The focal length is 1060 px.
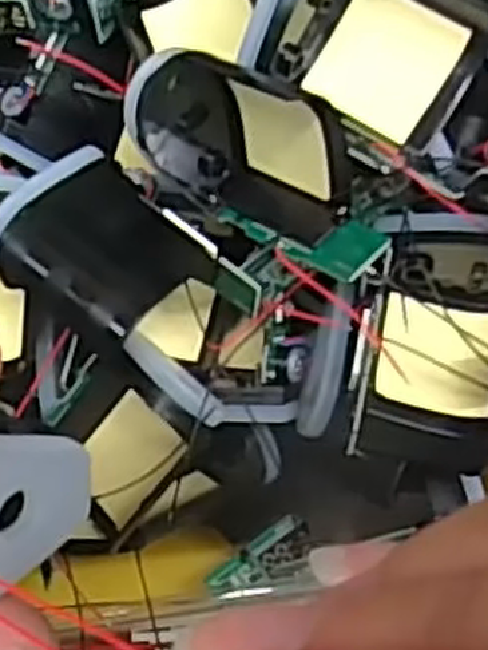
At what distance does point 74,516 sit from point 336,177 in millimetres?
111

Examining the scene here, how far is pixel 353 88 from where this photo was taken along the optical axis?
9.14 inches

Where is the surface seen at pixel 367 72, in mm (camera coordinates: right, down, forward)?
(25, -52, 231)

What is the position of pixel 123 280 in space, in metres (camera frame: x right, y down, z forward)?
(-0.024, -0.009, 0.213)

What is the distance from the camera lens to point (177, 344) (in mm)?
251

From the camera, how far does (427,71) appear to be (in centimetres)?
22.8

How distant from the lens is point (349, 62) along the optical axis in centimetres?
23.2

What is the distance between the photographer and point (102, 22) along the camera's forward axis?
255mm

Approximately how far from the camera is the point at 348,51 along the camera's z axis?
0.232m

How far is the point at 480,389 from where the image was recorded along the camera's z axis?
0.233 m

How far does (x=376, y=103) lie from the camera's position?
23.1 centimetres

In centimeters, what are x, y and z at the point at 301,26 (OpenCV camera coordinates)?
(1.1, -6.2, 23.3)

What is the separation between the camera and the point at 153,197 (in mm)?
234
